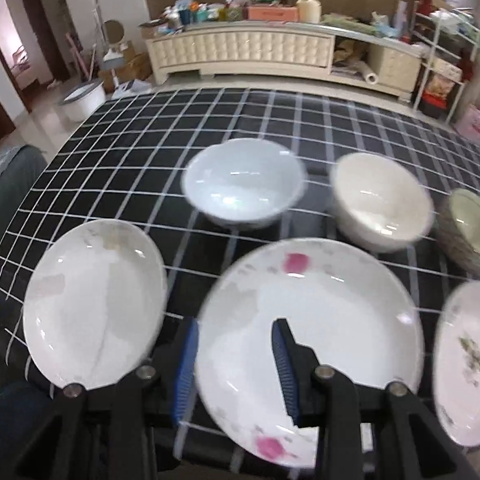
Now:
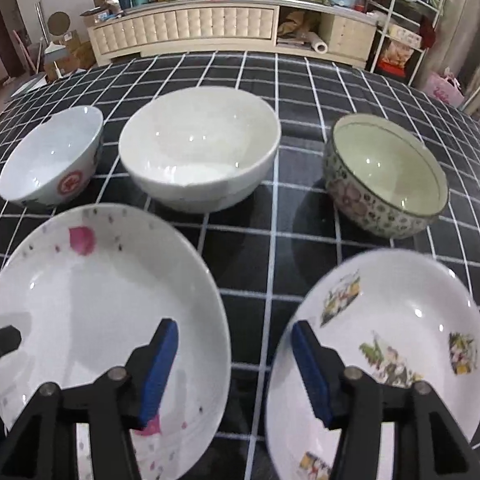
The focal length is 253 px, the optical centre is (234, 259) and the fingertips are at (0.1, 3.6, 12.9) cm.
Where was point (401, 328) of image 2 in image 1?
[477, 329]
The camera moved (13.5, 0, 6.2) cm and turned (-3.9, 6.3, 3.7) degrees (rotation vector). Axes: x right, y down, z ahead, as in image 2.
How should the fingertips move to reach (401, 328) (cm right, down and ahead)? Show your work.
Same point in image 1: (477, 329)
Lens distortion: too large to triangulate
Estimated depth ~ 13.7 cm
Right of the camera ~ 11.2 cm
Down from the camera ~ 4.6 cm
Offset = (right, down, depth) - fingertips = (11.2, 4.6, 13.7) - (0.1, 3.6, 12.9) = (11.1, 1.0, 0.8) cm
Between the fingers? no
